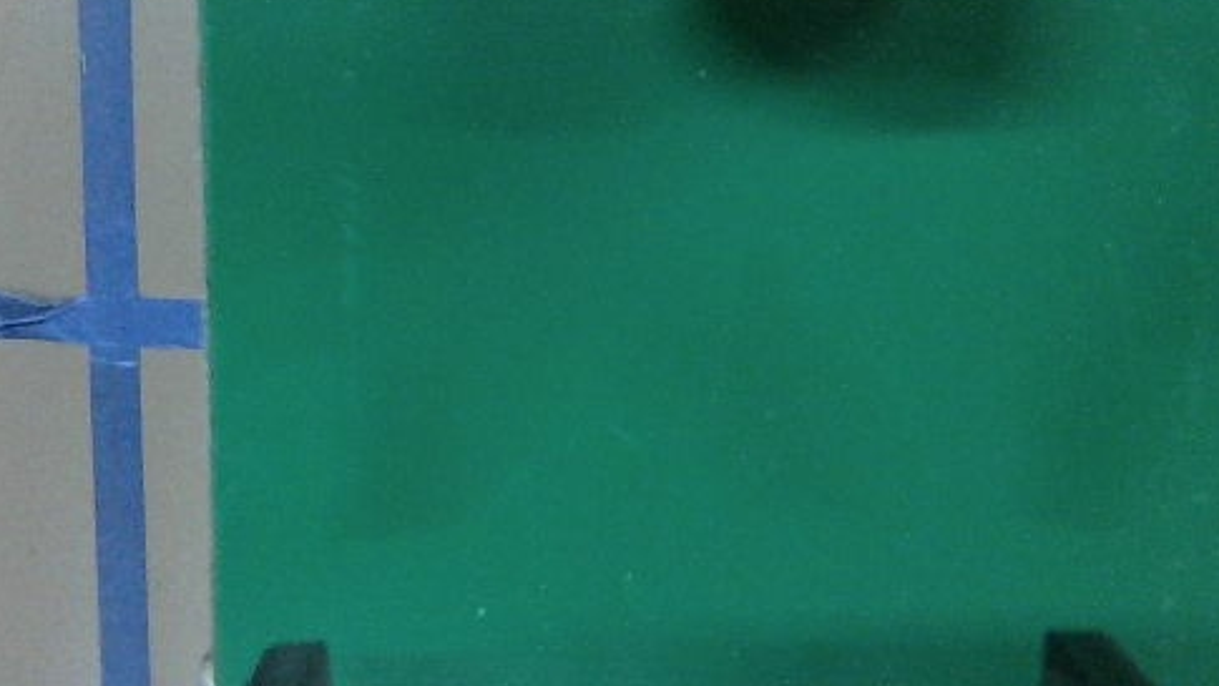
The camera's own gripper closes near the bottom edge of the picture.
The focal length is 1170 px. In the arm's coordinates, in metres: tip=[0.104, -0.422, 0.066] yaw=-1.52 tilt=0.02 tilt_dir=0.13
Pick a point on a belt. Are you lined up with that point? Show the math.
Belt: pixel (664, 395)
Where the gripper would land: (678, 658)
Error right in the image: about -0.001 m
Error up in the image: about 0.038 m
Image right, in the arm's axes = (cos(yaw), sin(yaw)) = (cos(-1.52), sin(-1.52)) = (0.051, -0.999)
Image up, in the arm's axes = (-sin(yaw), cos(yaw)) = (0.999, 0.051)
Move = error right * image right + error up * image up = -0.001 * (0.051, -0.999) + 0.038 * (0.999, 0.051) = (0.038, 0.003) m
New position = tip + move = (0.104, -0.422) + (0.038, 0.003) = (0.142, -0.419) m
Length of the move = sqrt(0.038^2 + 0.003^2) = 0.038 m
Lined up (within 0.02 m)? 0.038 >= 0.02, so no
